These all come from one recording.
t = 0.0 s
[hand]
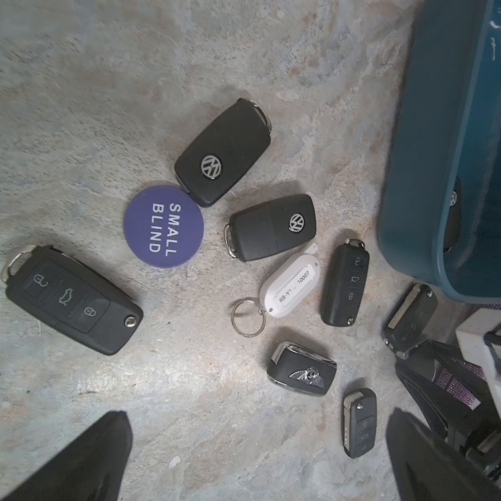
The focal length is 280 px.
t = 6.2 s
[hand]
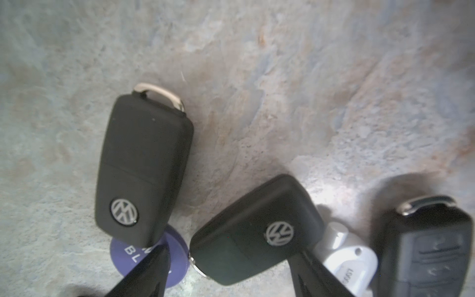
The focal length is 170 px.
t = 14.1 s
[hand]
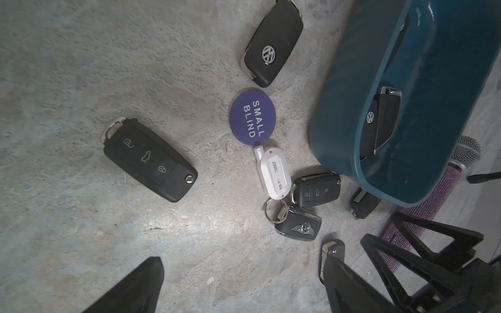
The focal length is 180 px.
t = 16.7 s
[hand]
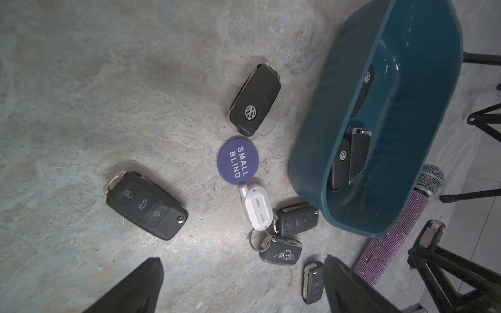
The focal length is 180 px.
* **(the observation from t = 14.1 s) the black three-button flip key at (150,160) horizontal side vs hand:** Left.
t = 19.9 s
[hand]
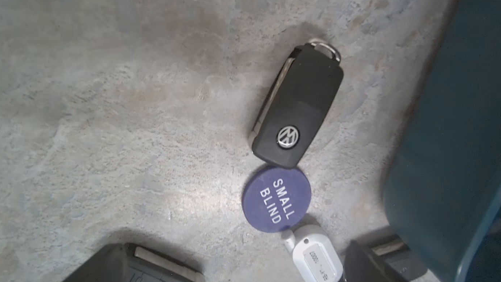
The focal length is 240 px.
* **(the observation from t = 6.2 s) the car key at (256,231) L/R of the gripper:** Right.
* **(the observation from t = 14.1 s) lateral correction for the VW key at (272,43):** Right.
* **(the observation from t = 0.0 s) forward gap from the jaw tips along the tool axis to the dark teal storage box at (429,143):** 149 millimetres.
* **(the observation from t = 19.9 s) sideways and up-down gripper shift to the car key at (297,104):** 32 millimetres right; 33 millimetres up.
